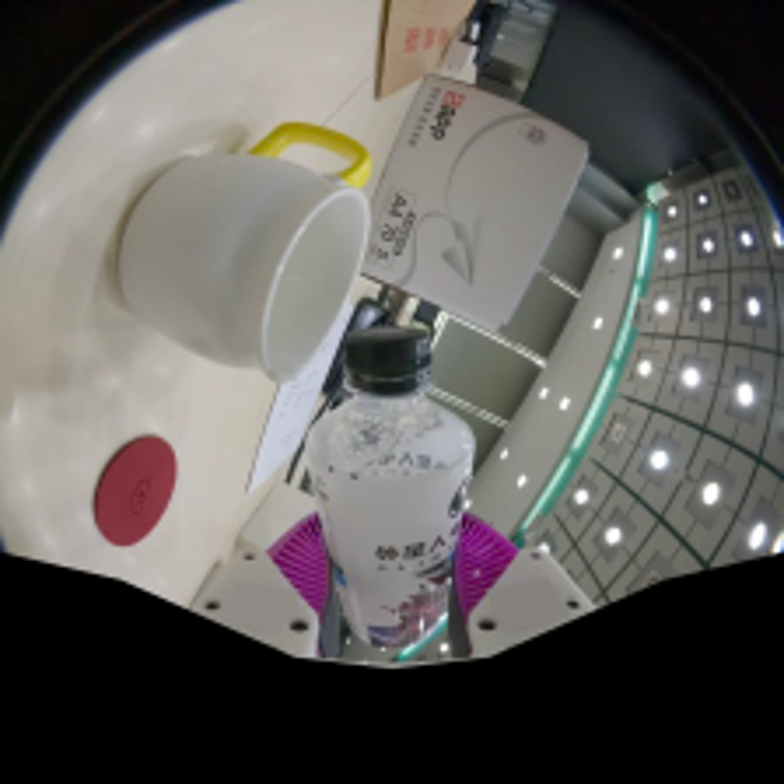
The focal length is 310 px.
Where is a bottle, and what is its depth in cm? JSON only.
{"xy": [390, 470], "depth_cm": 8.1}
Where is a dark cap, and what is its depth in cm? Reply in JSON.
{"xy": [383, 362], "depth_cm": 8.6}
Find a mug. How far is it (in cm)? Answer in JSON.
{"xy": [250, 260], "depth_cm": 7.2}
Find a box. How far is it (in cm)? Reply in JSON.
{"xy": [474, 190], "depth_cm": 29.8}
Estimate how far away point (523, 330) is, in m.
4.772
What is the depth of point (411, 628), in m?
0.117
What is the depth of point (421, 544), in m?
0.090
